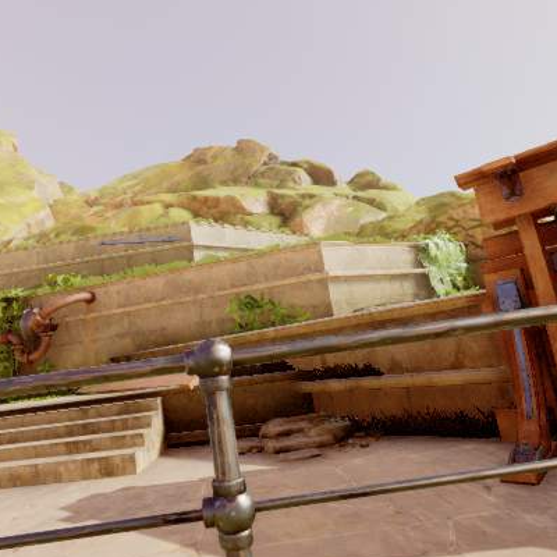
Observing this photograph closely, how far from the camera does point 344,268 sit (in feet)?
25.6

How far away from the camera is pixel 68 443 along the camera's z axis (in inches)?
179

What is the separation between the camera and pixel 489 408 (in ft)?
14.0

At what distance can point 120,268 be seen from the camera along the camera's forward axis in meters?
9.97

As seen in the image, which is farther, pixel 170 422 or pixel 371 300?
pixel 371 300

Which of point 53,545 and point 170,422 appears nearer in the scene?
point 53,545

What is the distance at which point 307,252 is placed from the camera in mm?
7574

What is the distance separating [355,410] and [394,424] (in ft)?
1.60

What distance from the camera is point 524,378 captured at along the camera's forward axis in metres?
3.74

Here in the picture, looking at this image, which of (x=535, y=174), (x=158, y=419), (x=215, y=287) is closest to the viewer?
(x=535, y=174)

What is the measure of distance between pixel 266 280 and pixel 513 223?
13.7 ft

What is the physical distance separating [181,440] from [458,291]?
634cm

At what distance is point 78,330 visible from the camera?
7873 mm

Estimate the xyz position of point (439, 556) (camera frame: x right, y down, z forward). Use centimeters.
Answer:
(69, 123, 215)

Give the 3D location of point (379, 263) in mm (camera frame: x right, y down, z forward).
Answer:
(1752, -278, 8362)

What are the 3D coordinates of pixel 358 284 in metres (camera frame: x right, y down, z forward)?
(1.31, 0.09, 7.90)

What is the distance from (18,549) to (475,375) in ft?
12.3

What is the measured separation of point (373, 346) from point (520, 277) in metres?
3.27

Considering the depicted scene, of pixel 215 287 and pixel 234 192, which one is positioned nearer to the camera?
pixel 215 287

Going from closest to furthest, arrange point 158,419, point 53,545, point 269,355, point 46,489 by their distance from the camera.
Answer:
point 269,355, point 53,545, point 46,489, point 158,419

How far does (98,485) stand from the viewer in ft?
12.9

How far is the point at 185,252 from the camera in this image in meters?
10.1

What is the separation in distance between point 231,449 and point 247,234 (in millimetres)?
10666
